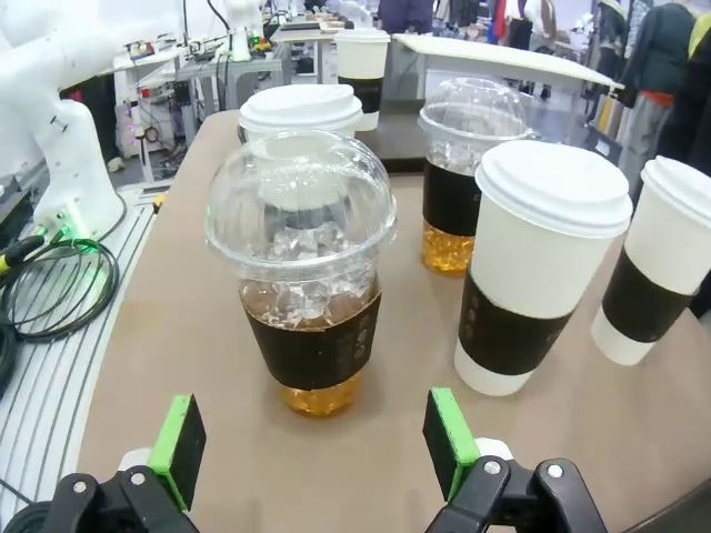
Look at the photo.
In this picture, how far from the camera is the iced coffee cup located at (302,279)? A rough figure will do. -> 16 centimetres
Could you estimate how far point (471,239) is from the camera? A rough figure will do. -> 34 centimetres
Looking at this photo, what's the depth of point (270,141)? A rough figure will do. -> 16 centimetres
